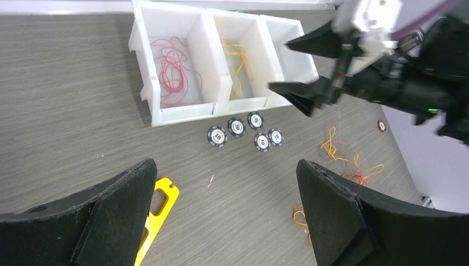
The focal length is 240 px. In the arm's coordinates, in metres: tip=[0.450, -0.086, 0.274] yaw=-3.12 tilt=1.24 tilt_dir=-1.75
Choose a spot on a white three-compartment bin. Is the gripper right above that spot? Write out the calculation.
White three-compartment bin: pixel (194, 44)
Where the gripper would land: (148, 191)
Error right in the image: about 0.046 m
Error up in the image: about 0.260 m
Image right, in the arm's axes = (cos(yaw), sin(yaw)) = (cos(-3.12), sin(-3.12)) = (-1.000, -0.022)
Image up, in the arm's axes = (-sin(yaw), cos(yaw)) = (0.022, -1.000)
Move = error right * image right + error up * image up = 0.046 * (-1.000, -0.022) + 0.260 * (0.022, -1.000) = (-0.040, -0.261) m
Goal = tip + move = (0.450, -0.086) + (-0.040, -0.261) = (0.410, -0.347) m
Length of the move = sqrt((-0.040)^2 + (-0.261)^2) = 0.264 m
Lined up (within 0.02 m)? 0.264 >= 0.02, so no
